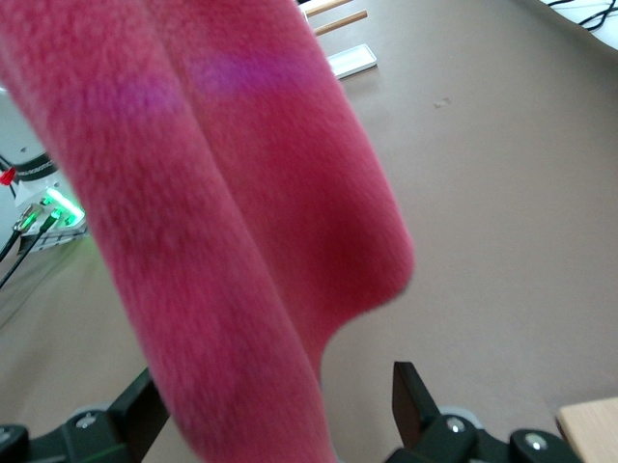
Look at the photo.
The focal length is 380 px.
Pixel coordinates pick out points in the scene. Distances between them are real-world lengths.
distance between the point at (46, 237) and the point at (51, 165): 16cm
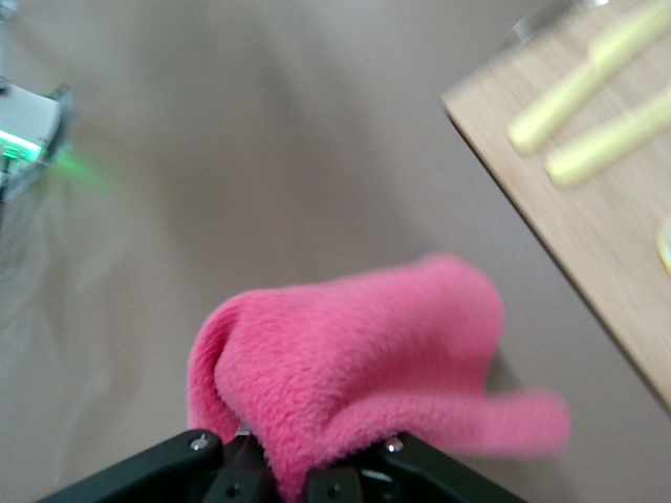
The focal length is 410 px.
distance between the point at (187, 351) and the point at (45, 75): 81cm
